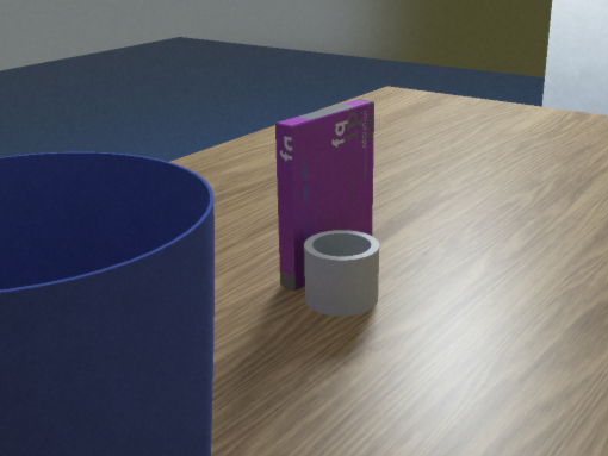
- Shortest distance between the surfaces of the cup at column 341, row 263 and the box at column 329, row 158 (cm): 0.6 centimetres
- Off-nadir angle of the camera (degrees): 68 degrees
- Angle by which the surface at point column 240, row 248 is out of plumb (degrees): 90 degrees
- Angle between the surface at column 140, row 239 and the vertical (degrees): 4 degrees
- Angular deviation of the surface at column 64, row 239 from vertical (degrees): 4 degrees
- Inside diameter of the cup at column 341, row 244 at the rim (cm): 3.6 centimetres
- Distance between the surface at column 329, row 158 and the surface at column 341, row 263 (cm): 7.4 centimetres
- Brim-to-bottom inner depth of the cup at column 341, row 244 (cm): 3.2 centimetres
